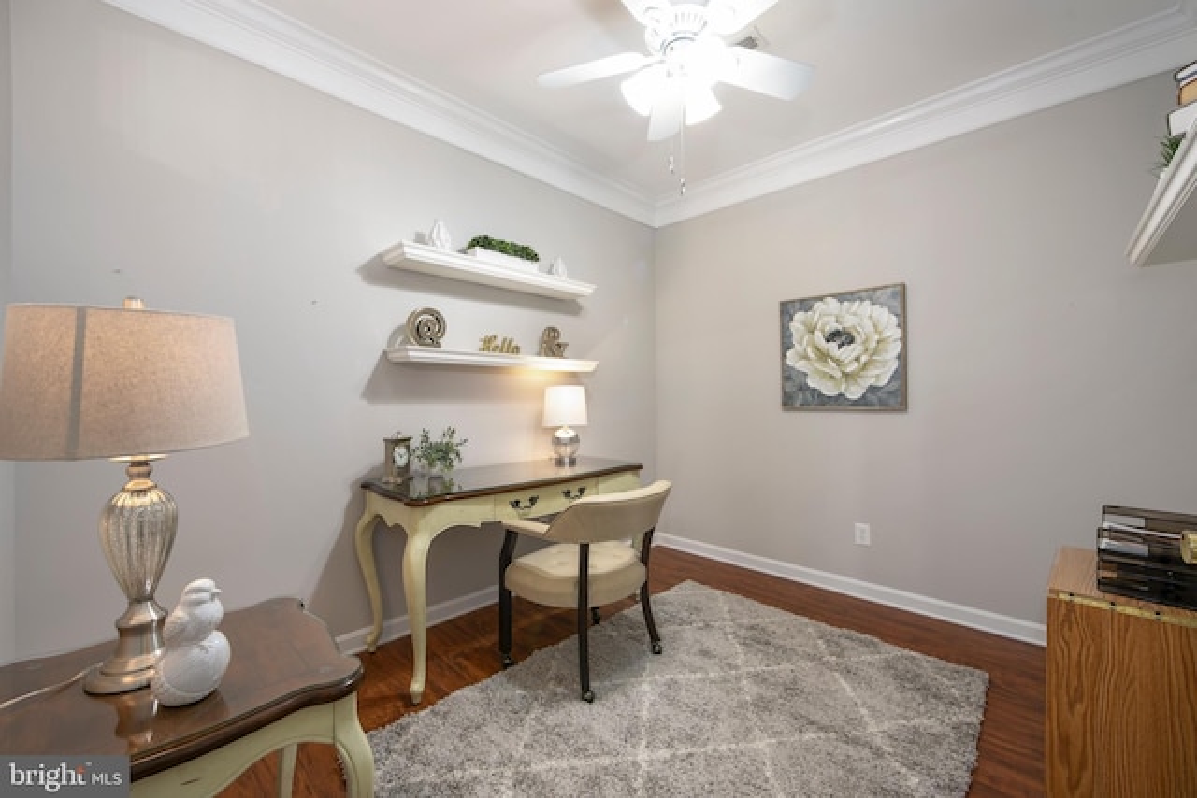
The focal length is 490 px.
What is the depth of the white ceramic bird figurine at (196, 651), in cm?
84.7
